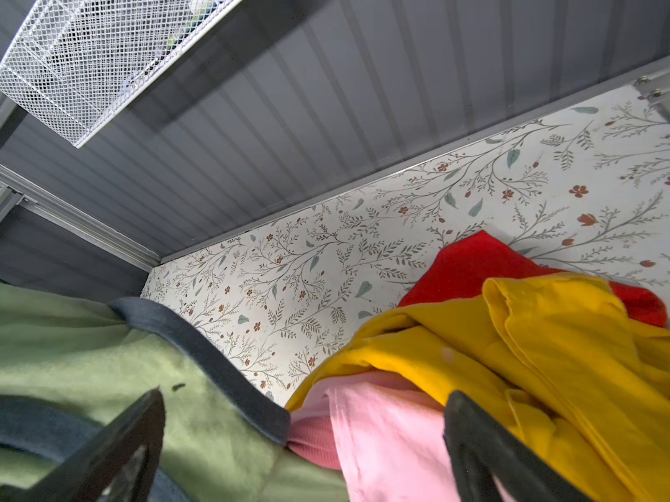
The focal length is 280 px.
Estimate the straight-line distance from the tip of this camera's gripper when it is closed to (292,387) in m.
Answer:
0.37

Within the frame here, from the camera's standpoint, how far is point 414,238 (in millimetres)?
453

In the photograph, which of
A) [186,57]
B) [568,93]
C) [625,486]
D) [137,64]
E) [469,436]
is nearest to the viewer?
[469,436]

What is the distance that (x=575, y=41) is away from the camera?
0.41 meters

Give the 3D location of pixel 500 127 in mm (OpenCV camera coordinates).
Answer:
(258, -184, 473)

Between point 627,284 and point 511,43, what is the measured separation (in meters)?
0.31

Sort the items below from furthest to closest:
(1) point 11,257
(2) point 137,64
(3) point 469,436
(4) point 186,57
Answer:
1. (1) point 11,257
2. (4) point 186,57
3. (2) point 137,64
4. (3) point 469,436

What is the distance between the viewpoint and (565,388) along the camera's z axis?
0.19 metres

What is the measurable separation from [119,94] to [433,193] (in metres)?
0.47

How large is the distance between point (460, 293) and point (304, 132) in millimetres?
361

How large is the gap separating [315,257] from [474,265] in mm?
262

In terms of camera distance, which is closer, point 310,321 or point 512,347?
point 512,347

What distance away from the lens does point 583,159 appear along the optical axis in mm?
391

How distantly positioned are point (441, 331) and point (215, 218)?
645mm

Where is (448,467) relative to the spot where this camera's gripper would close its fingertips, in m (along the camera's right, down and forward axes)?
(0.075, 0.068, 0.077)

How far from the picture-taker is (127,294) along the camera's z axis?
31.57 inches

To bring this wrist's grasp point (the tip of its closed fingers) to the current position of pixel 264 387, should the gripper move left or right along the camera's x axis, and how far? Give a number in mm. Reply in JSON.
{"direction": "left", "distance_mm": 105}

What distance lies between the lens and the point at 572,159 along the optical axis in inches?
15.65

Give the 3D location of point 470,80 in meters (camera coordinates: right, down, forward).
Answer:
(0.201, -0.241, 0.444)

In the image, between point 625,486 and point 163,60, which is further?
point 163,60

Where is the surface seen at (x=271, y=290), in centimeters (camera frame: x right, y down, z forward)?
(-12.9, 7.3, 54.6)

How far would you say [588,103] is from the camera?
16.62 inches

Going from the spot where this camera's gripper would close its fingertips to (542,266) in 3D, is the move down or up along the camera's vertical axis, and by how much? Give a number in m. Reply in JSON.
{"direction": "up", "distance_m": 0.032}

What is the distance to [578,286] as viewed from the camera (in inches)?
8.51

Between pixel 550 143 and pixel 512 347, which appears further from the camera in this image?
pixel 550 143

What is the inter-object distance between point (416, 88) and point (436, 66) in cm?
3.7

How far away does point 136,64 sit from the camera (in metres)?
0.34
